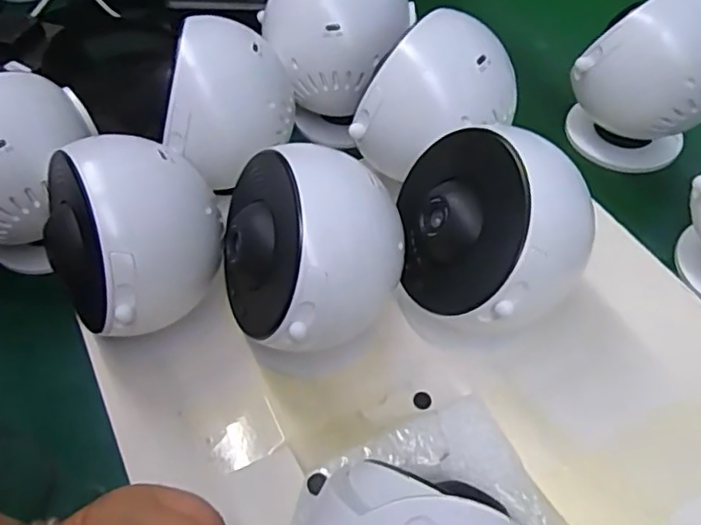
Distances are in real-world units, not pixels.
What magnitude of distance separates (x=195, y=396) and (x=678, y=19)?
37.7 centimetres

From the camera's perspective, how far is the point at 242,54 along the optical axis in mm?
372

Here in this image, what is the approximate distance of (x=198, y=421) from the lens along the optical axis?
345 millimetres

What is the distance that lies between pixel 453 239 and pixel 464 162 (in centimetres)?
4.1

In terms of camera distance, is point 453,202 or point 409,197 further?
point 409,197

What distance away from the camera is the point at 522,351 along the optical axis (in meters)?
0.356

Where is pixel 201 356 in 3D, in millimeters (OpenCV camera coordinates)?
(-92, 58, 372)

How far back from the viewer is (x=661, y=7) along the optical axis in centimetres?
38.7

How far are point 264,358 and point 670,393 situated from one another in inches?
9.18

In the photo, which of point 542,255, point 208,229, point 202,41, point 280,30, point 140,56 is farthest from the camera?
point 140,56

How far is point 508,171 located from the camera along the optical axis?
296mm

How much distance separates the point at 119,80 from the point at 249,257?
297mm

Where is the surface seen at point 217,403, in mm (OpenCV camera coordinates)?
(-79, 84, 358)

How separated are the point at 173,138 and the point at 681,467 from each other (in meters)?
0.335

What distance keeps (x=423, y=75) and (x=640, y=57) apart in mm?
151

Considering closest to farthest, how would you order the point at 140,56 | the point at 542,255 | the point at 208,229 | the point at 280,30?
1. the point at 542,255
2. the point at 208,229
3. the point at 280,30
4. the point at 140,56

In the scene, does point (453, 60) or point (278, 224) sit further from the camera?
point (453, 60)

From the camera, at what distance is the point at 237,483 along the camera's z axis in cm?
32.2

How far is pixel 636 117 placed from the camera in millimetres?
415

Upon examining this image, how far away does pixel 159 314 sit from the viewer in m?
0.337

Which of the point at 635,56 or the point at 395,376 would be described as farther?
the point at 635,56

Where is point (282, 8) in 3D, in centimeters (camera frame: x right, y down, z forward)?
(-4.7, -17.5, 42.0)

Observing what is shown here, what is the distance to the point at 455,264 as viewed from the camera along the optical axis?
0.313m
